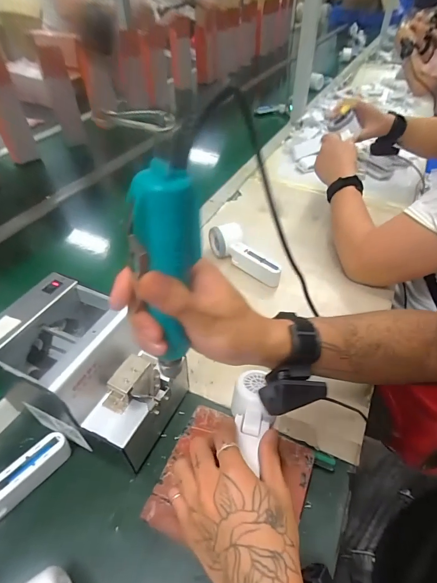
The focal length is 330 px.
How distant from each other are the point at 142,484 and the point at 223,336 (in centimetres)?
22.6

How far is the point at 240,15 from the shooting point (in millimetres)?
1886

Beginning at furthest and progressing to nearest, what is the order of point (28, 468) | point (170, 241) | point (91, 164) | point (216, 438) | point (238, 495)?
point (91, 164) → point (28, 468) → point (216, 438) → point (238, 495) → point (170, 241)

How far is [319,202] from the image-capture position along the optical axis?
78.9 centimetres

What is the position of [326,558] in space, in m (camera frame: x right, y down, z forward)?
(0.107, 0.262, 0.303)

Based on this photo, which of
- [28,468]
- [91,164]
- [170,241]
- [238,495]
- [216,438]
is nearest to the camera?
[170,241]

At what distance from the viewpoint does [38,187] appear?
39.86 inches

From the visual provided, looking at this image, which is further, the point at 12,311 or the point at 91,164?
the point at 91,164

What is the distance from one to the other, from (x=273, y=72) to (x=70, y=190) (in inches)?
57.61

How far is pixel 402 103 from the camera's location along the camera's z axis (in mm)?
1268

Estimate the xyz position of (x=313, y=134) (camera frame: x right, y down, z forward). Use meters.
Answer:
(0.272, -0.440, 0.971)

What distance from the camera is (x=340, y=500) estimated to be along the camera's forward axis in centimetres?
34.5

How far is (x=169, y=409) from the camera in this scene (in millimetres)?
423

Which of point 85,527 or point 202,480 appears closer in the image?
point 202,480

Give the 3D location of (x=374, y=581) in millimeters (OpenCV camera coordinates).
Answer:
(194, 361, 379)

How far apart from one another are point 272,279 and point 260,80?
1687mm

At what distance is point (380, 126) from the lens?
0.758 meters

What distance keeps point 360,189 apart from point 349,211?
63 millimetres

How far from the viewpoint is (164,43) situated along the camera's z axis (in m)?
1.430

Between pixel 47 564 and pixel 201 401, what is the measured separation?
0.224m

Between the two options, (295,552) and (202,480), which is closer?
(295,552)

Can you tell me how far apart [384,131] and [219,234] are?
1.556 feet

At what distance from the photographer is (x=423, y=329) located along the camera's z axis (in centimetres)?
35.6
